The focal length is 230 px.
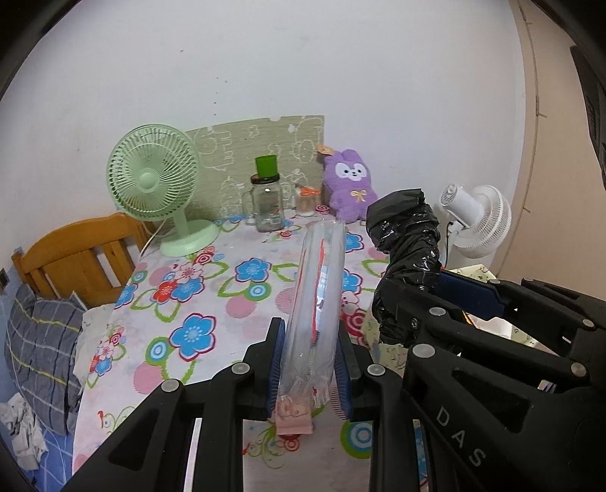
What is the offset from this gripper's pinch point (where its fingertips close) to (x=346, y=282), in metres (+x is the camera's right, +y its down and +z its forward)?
(0.074, -0.003, 0.286)

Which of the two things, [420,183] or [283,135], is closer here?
[283,135]

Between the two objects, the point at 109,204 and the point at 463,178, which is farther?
the point at 463,178

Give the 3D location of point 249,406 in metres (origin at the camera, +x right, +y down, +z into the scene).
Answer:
(-0.018, 0.046, 0.064)

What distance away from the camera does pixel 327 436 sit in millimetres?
205

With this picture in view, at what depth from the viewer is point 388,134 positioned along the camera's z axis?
0.62 metres

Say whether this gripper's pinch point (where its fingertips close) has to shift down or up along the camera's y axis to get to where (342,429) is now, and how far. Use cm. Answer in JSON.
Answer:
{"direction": "down", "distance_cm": 15.0}

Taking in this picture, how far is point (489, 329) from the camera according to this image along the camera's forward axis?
226 millimetres

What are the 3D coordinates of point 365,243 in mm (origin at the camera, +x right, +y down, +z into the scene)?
(137, -47, 520)

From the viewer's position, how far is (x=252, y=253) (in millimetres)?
507

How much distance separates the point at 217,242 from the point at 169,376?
14.34 inches

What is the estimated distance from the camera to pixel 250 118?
530 mm

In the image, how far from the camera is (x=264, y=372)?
0.251 feet

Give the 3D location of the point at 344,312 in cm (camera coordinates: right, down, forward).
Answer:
(6.1, 7.5, 35.9)

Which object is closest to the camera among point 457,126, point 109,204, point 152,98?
point 152,98

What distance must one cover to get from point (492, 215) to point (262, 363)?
2.731 ft

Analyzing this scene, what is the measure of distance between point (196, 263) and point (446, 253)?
0.81 metres

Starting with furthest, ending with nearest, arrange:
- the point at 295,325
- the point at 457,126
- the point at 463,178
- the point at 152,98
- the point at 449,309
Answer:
the point at 463,178, the point at 457,126, the point at 152,98, the point at 295,325, the point at 449,309

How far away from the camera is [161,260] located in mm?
502

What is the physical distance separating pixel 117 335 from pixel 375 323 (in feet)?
1.42

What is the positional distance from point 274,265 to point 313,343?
0.38 metres

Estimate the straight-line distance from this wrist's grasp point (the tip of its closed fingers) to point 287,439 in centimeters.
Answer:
17.5

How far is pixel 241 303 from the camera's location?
15.06 inches

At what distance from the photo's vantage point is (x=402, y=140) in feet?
2.10

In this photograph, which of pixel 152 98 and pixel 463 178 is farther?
pixel 463 178

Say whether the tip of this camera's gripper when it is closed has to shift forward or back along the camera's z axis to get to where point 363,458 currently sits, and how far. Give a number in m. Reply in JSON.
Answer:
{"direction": "forward", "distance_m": 0.048}

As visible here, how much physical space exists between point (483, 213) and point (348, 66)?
0.65 m
